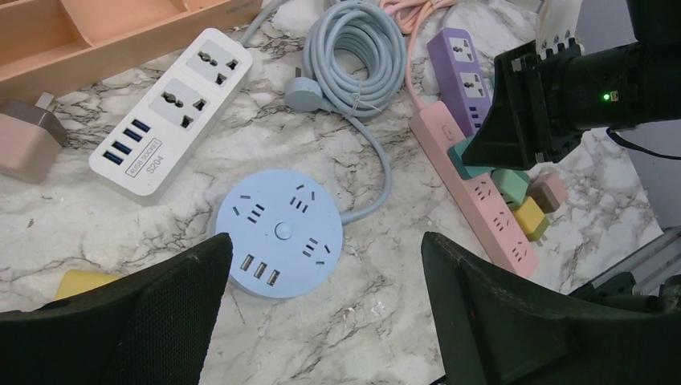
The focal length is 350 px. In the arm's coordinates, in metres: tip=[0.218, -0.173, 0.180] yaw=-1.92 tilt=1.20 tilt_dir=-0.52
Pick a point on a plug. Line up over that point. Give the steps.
Plug: at (31, 128)
Spot straight below the gripper: (257, 267)
Gap right in the image ≈ -0.153 m
Gap up in the image ≈ 0.081 m
Image right, in the arm's axes = (cos(yaw), sin(yaw)) = (cos(-1.92), sin(-1.92)) = (-0.342, -0.940)
Image up, in the arm's axes = (-sin(yaw), cos(yaw)) = (0.940, -0.342)
Move = gap right * image right + gap up * image up = -0.153 * (-0.342, -0.940) + 0.081 * (0.940, -0.342) = (0.128, 0.116) m
Target = tip + move = (0.218, -0.173) + (0.128, 0.116) = (0.346, -0.057) m
Distance to move = sqrt(0.128^2 + 0.116^2) = 0.173 m
Lined up already (within 0.02 m)? 0.173 >= 0.02, so no
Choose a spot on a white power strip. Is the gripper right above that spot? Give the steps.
White power strip: at (140, 156)
Spot straight below the gripper: (257, 267)
Gap right in the image ≈ -0.092 m
Gap up in the image ≈ 0.076 m
Image right, in the arm's axes = (cos(yaw), sin(yaw)) = (cos(-1.92), sin(-1.92)) = (-0.342, -0.940)
Image up, in the arm's axes = (-sin(yaw), cos(yaw)) = (0.940, -0.342)
Move = gap right * image right + gap up * image up = -0.092 * (-0.342, -0.940) + 0.076 * (0.940, -0.342) = (0.103, 0.060) m
Target = tip + move = (0.218, -0.173) + (0.103, 0.060) = (0.321, -0.113) m
Distance to move = sqrt(0.103^2 + 0.060^2) = 0.119 m
Lined up (within 0.02 m)? 0.119 >= 0.02, so no
